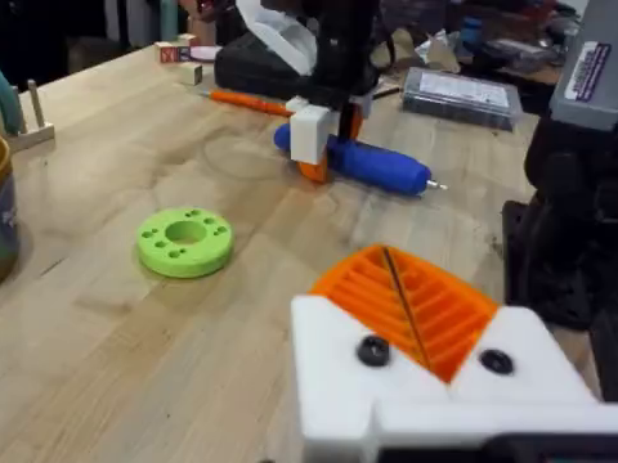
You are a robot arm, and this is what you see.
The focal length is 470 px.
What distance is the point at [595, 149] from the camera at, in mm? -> around 391 mm
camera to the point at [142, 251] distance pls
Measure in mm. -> around 398 mm
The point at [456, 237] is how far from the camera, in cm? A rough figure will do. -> around 52 cm
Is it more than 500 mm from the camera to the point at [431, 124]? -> yes
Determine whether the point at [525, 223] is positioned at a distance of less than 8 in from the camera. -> no
